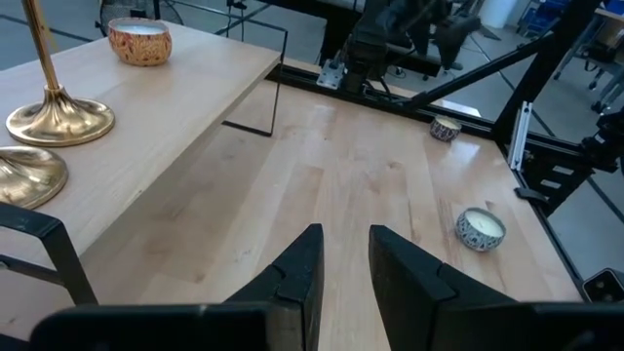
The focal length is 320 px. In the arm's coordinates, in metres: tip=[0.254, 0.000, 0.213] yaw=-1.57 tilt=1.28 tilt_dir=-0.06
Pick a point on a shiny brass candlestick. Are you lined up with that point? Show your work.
Shiny brass candlestick: pixel (63, 121)
Spot straight below the gripper: below the image
Error right in the image: about -0.187 m
Error up in the image: about 0.132 m
Image right, in the arm's axes = (cos(yaw), sin(yaw)) = (cos(-1.57), sin(-1.57)) = (0.001, -1.000)
Image up, in the arm's axes = (-sin(yaw), cos(yaw)) = (1.000, 0.001)
Move = error right * image right + error up * image up = -0.187 * (0.001, -1.000) + 0.132 * (1.000, 0.001) = (0.132, 0.187) m
New position = tip + move = (0.254, 0.000) + (0.132, 0.187) = (0.386, 0.187) m
Distance to move = sqrt(0.132^2 + 0.187^2) = 0.229 m
Lined up (within 0.02 m)? 0.229 >= 0.02, so no
